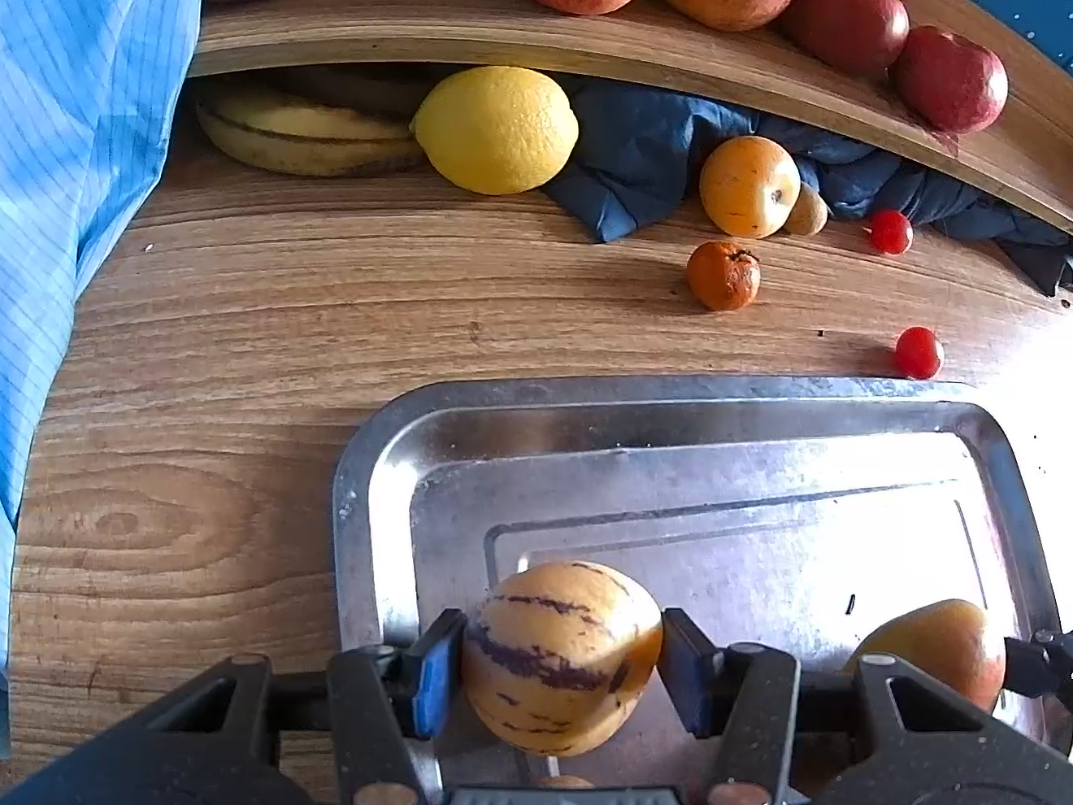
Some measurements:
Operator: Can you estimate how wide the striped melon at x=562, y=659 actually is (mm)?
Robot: 41 mm, roughly.
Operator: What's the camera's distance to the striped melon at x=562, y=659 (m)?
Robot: Looks like 0.119 m.
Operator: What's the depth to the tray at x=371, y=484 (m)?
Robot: 0.165 m or so.
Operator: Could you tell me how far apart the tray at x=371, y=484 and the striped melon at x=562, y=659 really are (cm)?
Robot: Just about 8.0 cm.
